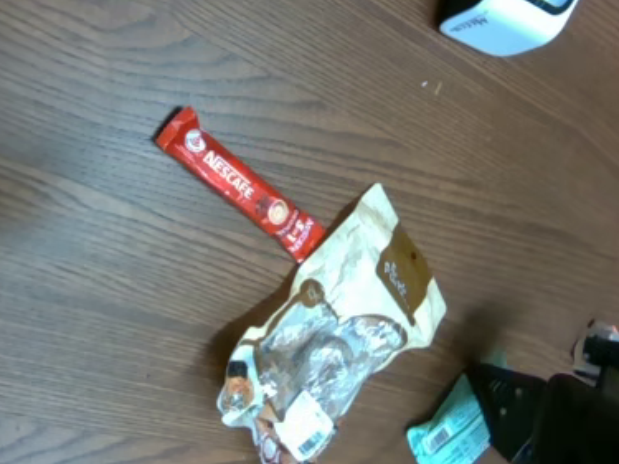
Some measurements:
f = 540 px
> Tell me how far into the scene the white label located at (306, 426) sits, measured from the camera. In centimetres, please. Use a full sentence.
From where the picture was taken, the white label located at (306, 426) is about 41.7 cm away.
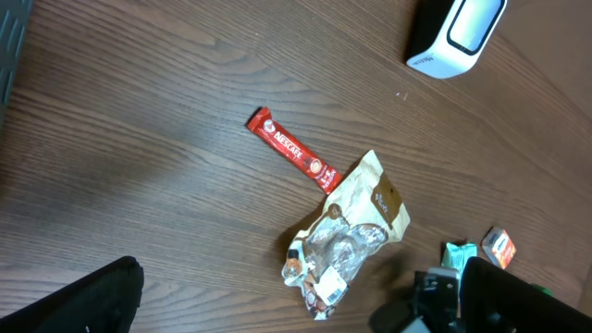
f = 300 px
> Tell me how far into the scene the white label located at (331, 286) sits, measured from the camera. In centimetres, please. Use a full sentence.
From where the picture was taken, the white label located at (331, 286) is about 41.7 cm away.
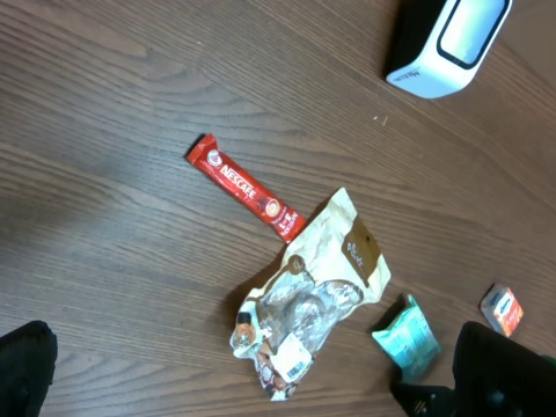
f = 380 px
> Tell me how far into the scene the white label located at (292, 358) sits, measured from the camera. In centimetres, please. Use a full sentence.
From where the picture was taken, the white label located at (292, 358) is about 41.7 cm away.
